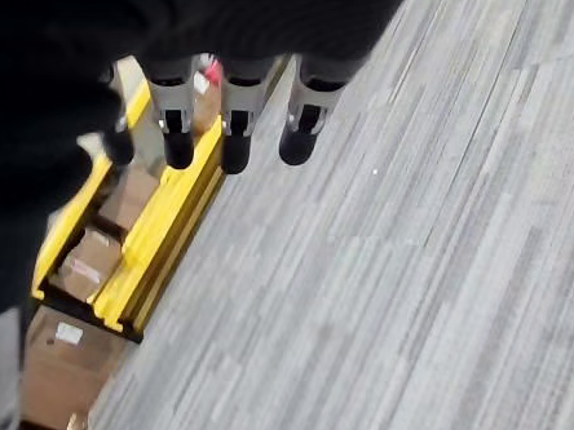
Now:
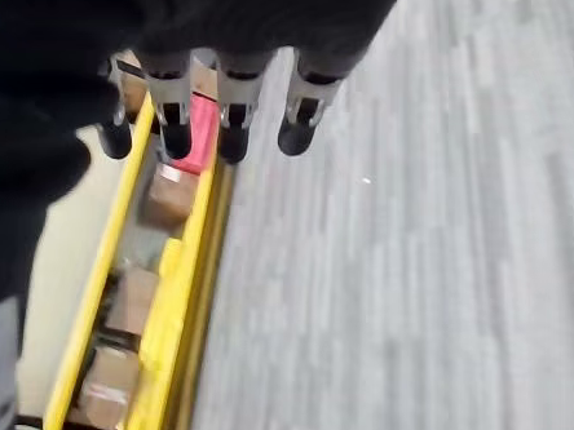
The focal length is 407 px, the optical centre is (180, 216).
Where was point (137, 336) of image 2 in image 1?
[125, 230]
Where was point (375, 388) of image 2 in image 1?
[301, 355]
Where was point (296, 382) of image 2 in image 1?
[243, 322]
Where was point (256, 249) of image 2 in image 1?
[255, 190]
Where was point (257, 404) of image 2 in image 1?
[207, 324]
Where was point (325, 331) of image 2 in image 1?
[281, 291]
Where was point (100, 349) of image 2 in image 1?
[88, 231]
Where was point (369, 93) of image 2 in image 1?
[418, 79]
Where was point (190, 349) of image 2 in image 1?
[169, 254]
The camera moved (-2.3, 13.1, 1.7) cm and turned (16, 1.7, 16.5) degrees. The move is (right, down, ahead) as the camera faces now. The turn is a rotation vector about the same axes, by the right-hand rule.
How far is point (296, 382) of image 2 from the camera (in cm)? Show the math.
In image 1: (243, 322)
Lens distortion: small
Without the rotation = (243, 322) rotated by (-16, -1.7, -16.5) degrees = (285, 429)
Shift in y = 429 − 382 = 47 px
Pixels from centre = 429 − 216 = 213 px
Depth = (focal length × move down − pixels from centre × move ahead) / shift = (407 × 13.1 − 213 × 1.7) / 47 = (5331.7 − 362.1) / 47 = 4969.6 / 47 = 105.7 cm
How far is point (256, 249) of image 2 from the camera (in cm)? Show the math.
In image 1: (255, 190)
Lens distortion: small
Without the rotation = (255, 190) rotated by (-16, -1.7, -16.5) degrees = (250, 284)
Shift in y = 284 − 249 = 35 px
Pixels from centre = 284 − 216 = 68 px
Depth = (focal length × move down − pixels from centre × move ahead) / shift = (407 × 13.1 − 68 × 1.7) / 35 = (5331.7 − 115.6) / 35 = 5216.1 / 35 = 149.0 cm
